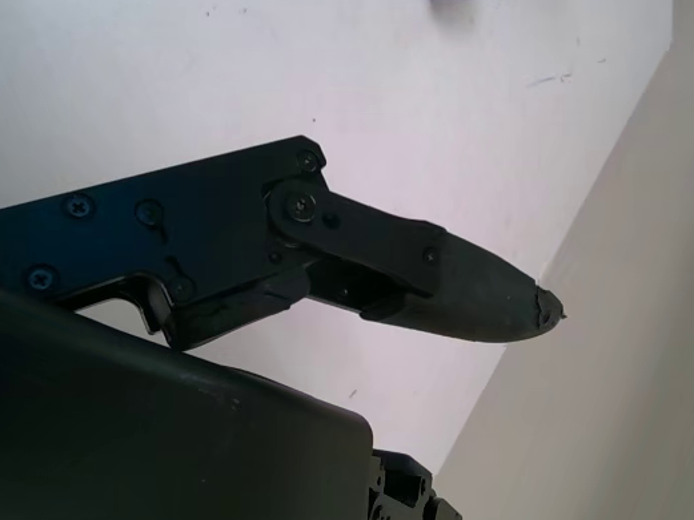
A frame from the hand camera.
**Question:** Is the surface at <533, 59> farther from the camera than the surface at <289, 133>?
a. No b. Yes
**Answer:** b

**Question:** Is the surface at <634, 383> farther from the camera than the surface at <343, 100>?
a. Yes b. No
**Answer:** a

**Question:** Is the surface at <347, 366> farther from the camera than the surface at <231, 128>?
a. Yes b. No
**Answer:** a

**Question:** How far would I have to move to get from the surface at <533, 59> to the surface at <634, 383> in a straight line?
a. 20.2 cm b. 67.7 cm c. 124.0 cm d. 37.0 cm
**Answer:** d

